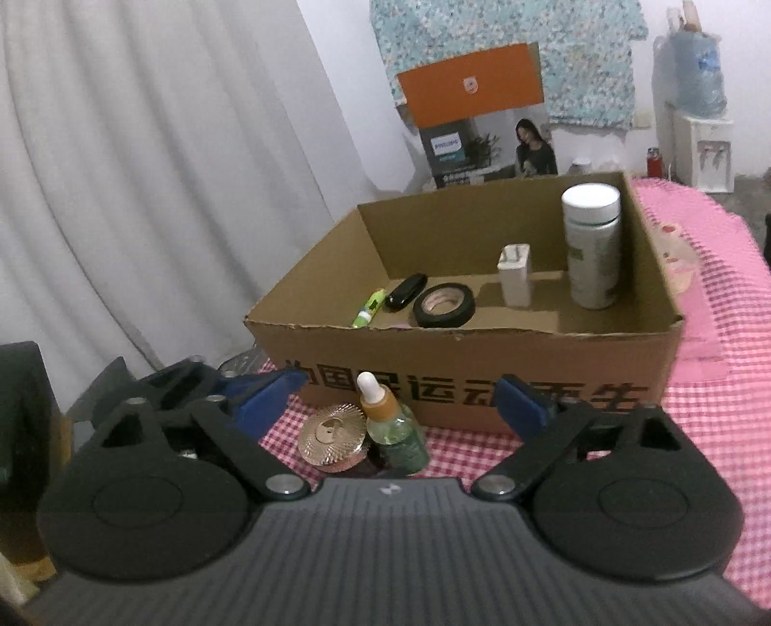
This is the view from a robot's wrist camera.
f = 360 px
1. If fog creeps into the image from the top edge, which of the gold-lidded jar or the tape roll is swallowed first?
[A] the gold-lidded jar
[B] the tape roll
[B]
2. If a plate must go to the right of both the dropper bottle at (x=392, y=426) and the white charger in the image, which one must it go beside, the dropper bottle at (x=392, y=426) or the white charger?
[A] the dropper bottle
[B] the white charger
[B]
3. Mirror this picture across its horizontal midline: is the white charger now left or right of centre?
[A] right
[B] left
[A]
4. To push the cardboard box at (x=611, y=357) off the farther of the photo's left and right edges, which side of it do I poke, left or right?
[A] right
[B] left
[A]
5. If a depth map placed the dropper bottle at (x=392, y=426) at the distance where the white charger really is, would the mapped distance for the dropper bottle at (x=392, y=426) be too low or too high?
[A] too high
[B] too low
[A]
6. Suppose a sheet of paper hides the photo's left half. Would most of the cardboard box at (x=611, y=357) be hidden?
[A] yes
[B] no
[B]
